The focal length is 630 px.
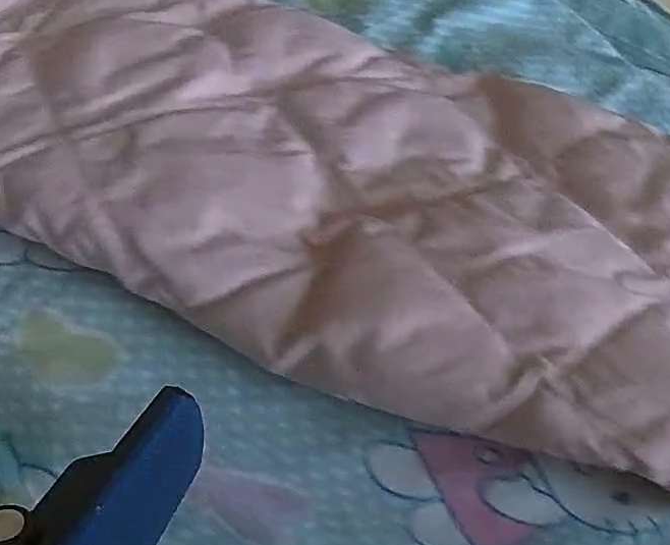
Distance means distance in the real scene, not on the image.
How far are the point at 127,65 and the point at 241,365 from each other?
0.12 meters

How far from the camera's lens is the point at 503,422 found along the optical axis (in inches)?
6.74

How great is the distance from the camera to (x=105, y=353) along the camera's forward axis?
190 mm

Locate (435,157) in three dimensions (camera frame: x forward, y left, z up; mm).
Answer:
(226, -37, 42)

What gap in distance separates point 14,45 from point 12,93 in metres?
0.03

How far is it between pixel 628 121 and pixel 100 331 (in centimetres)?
24.3

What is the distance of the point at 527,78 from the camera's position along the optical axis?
30.8 cm

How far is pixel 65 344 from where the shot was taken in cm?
18.9

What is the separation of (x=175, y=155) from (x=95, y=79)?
5.2cm

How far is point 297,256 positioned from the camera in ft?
0.62

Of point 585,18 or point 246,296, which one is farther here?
point 585,18

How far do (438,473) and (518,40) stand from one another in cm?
24.3

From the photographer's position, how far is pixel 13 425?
0.544 ft

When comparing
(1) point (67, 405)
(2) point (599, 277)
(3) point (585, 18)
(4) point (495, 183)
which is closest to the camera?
(1) point (67, 405)

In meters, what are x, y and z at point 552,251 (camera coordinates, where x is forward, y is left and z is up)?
(0.199, -0.072, 0.007)

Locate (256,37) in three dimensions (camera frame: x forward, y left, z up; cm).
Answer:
(24.7, 3.5, 9.6)

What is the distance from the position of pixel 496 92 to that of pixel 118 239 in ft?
0.58

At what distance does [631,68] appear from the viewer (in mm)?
320

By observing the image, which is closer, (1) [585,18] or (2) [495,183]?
(2) [495,183]

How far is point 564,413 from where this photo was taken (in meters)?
0.17

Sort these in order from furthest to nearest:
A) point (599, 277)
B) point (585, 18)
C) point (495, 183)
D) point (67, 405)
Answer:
point (585, 18), point (495, 183), point (599, 277), point (67, 405)

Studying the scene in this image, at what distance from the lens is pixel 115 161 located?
192 millimetres
